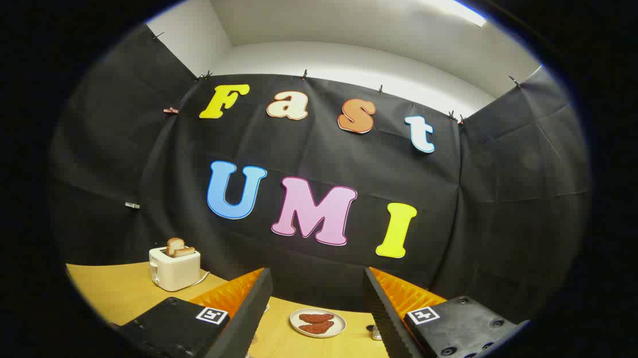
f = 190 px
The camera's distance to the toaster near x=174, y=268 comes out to 17 in.
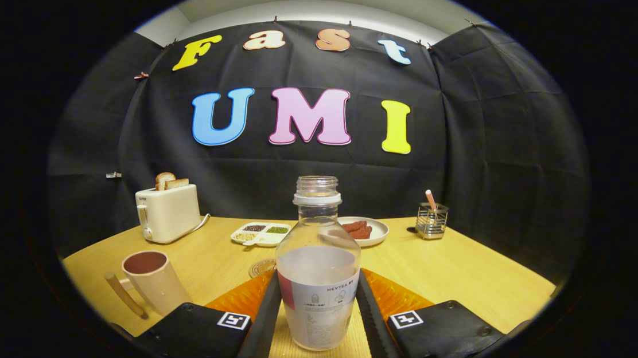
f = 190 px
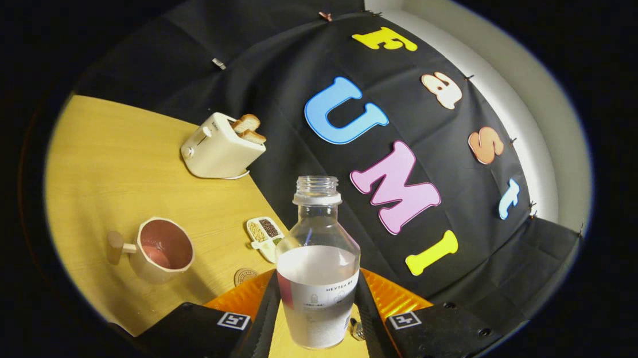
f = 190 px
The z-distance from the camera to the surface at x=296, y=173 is 30 in.
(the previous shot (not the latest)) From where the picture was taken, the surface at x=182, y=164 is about 28 in away.
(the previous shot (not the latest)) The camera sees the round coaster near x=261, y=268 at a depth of 11 in.
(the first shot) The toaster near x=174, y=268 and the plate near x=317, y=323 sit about 21 in from each other.
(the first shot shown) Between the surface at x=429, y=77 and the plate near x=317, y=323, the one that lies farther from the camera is the surface at x=429, y=77.
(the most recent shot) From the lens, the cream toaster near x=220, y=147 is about 16 in away.
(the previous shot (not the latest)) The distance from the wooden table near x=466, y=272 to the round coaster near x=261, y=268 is 16 in.
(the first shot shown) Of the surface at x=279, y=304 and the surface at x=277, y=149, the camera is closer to the surface at x=279, y=304.
